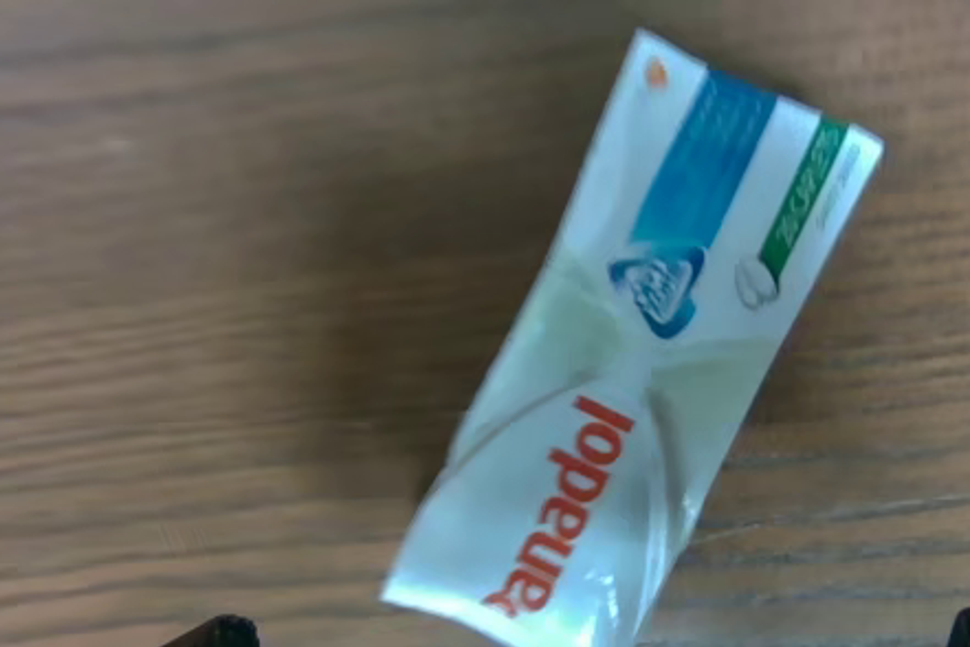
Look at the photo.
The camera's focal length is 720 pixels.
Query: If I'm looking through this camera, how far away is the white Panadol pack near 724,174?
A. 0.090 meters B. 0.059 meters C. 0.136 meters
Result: C. 0.136 meters
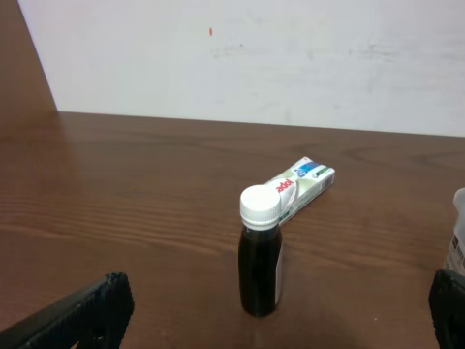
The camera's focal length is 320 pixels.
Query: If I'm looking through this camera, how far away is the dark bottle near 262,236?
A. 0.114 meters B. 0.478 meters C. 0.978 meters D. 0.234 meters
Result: D. 0.234 meters
